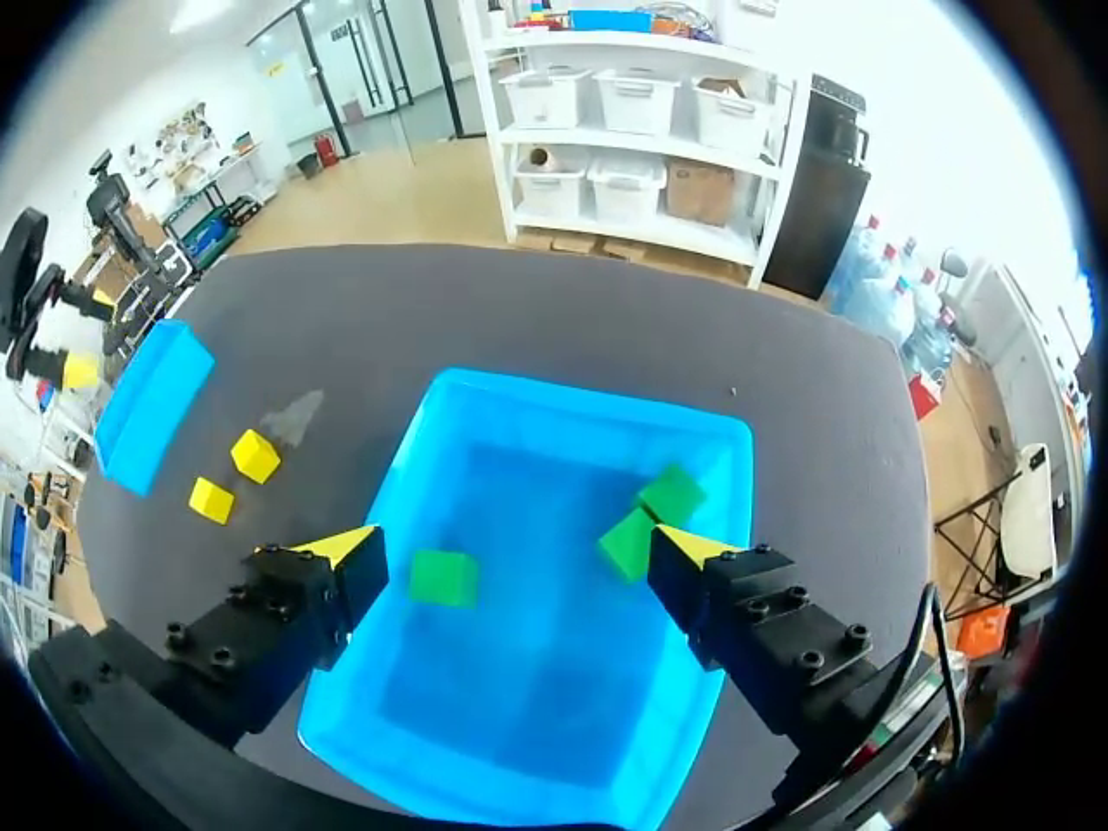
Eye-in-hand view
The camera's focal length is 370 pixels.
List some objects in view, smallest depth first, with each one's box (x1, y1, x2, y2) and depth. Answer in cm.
blue plastic tray: [300, 369, 753, 829]; 15.6 cm
green cube: [599, 507, 654, 582]; 16.9 cm
green cube: [409, 549, 478, 608]; 17.3 cm
green cube: [637, 464, 706, 528]; 17.8 cm
yellow cube: [232, 429, 280, 483]; 23.7 cm
white plastic bin: [589, 156, 667, 223]; 116.4 cm
brown cardboard box: [667, 158, 736, 227]; 117.2 cm
white plastic bin: [516, 147, 589, 216]; 127.8 cm

